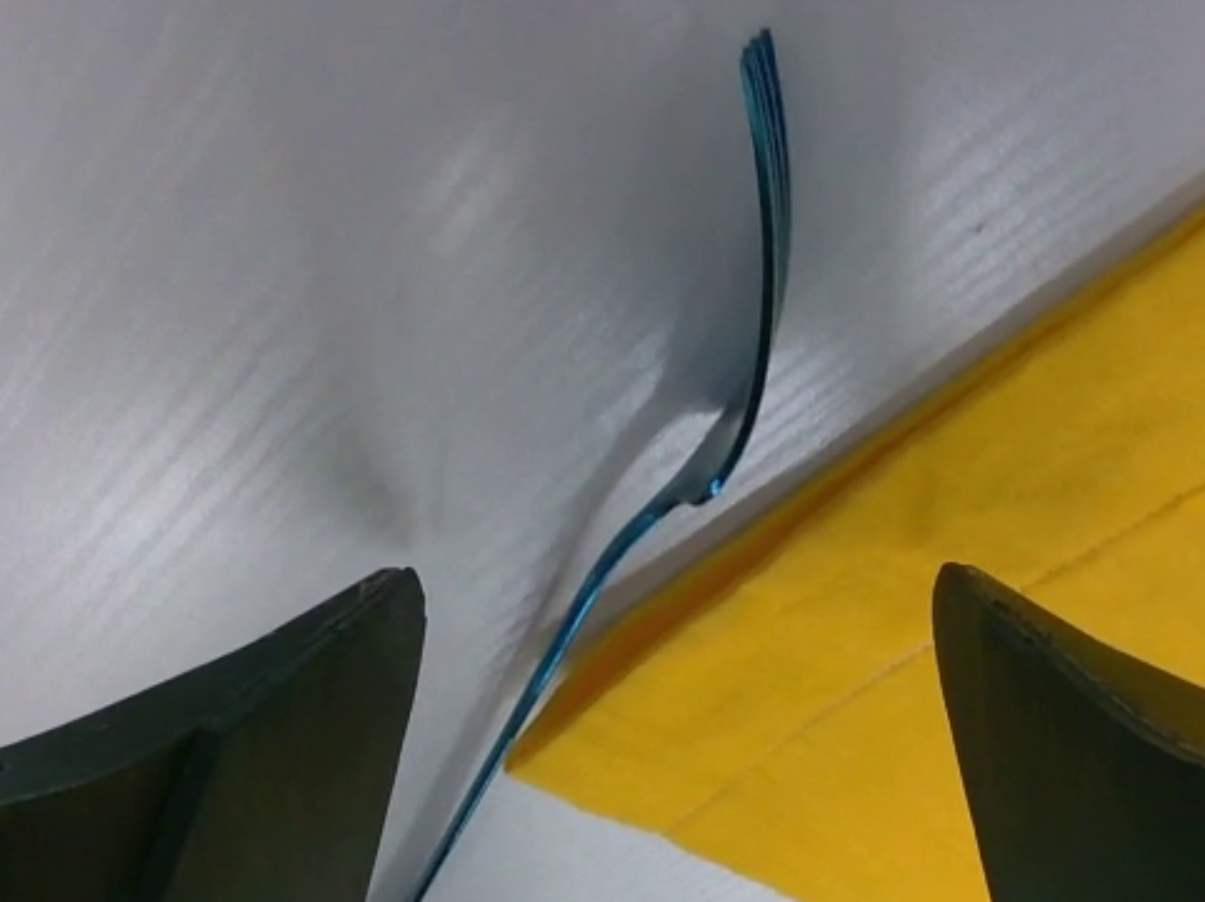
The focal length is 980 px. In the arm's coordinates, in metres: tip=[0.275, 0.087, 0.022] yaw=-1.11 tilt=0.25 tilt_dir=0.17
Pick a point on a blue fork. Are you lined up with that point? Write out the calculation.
Blue fork: pixel (713, 463)
Where the gripper would land: (670, 552)
Offset right in the picture ≈ 0.007 m
Offset up in the picture ≈ 0.018 m
Picture right, in the arm's axes = (cos(yaw), sin(yaw)) = (cos(-1.11), sin(-1.11)) = (0.445, -0.896)
Picture up, in the arm's axes = (-sin(yaw), cos(yaw)) = (0.896, 0.445)
Move = offset right × picture right + offset up × picture up = 0.007 × (0.445, -0.896) + 0.018 × (0.896, 0.445) = (0.019, 0.002) m
New position = tip + move = (0.275, 0.087) + (0.019, 0.002) = (0.294, 0.089) m
Distance to move = √(0.019² + 0.002²) = 0.019 m
Lined up (within 0.02 m)? 0.019 < 0.02, so yes
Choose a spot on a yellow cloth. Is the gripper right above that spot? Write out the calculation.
Yellow cloth: pixel (1201, 463)
Where the gripper would land: (670, 552)
Offset right in the picture ≈ 0.080 m
Offset up in the picture ≈ 0.016 m
Picture right, in the arm's axes = (cos(yaw), sin(yaw)) = (cos(-1.11), sin(-1.11)) = (0.445, -0.896)
Picture up, in the arm's axes = (-sin(yaw), cos(yaw)) = (0.896, 0.445)
Move = offset right × picture right + offset up × picture up = 0.080 × (0.445, -0.896) + 0.016 × (0.896, 0.445) = (0.050, -0.065) m
New position = tip + move = (0.275, 0.087) + (0.050, -0.065) = (0.325, 0.022) m
Distance to move = √(0.050² + (-0.065)²) = 0.082 m
Lined up (within 0.02 m)? 0.082 ≥ 0.02, so no
